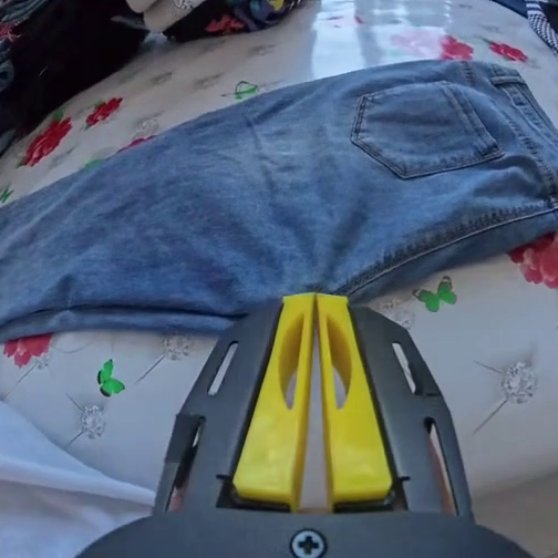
point (x=323, y=155) camera range = 0.304 m
est. distance point (x=436, y=216) to point (x=89, y=127) = 0.592 m
real distance point (x=178, y=217) to point (x=517, y=522) = 0.418 m
point (x=423, y=261) distance from point (x=239, y=227) = 0.168 m
